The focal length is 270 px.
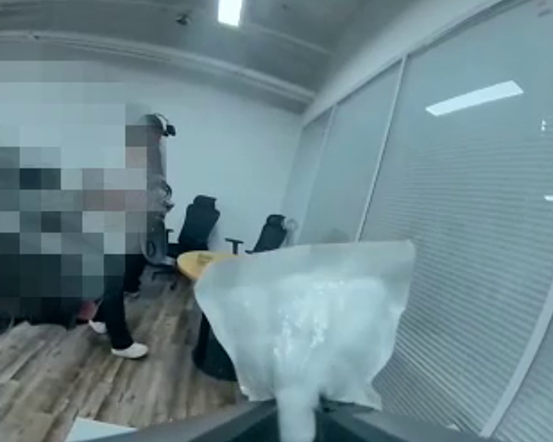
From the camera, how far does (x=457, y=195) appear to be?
93.3cm

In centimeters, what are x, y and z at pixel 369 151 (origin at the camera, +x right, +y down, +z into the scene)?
(59.9, -46.9, 171.1)

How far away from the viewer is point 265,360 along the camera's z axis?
0.103 metres

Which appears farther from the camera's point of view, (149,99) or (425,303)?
(149,99)

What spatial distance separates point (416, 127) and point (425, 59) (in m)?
0.463

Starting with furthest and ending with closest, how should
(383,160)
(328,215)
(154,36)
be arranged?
(154,36)
(328,215)
(383,160)

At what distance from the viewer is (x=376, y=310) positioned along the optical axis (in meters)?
0.107

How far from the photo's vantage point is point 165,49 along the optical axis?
3021 millimetres

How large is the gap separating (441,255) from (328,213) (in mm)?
1197

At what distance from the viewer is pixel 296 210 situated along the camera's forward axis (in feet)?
9.888

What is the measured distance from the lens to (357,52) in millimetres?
2353

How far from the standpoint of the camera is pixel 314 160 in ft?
9.326

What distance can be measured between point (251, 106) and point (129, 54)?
171.9 cm

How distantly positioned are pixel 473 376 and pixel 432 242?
545 mm

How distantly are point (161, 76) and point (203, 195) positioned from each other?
5.685 feet

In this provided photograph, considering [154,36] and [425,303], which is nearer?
[425,303]

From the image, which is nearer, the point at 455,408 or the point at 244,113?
the point at 455,408

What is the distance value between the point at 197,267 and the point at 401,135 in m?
1.475

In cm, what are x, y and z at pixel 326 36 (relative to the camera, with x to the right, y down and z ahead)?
(57.9, -231.9, 309.9)

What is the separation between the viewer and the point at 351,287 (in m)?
0.111

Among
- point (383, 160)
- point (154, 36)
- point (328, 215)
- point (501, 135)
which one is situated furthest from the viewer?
point (154, 36)

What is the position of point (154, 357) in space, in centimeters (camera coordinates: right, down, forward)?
(-93.5, 98.7, 177.7)

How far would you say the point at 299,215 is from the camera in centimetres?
284.1
